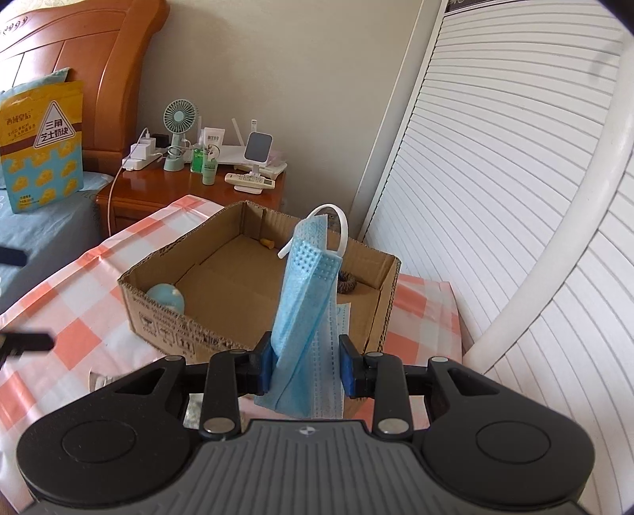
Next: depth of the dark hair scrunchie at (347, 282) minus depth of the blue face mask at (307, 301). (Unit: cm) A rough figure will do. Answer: ~31 cm.
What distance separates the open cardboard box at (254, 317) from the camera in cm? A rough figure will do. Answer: ~34 cm.
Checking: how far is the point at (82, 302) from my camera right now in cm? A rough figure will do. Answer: ~30 cm.
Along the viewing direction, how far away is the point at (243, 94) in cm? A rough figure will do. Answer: ~82 cm.
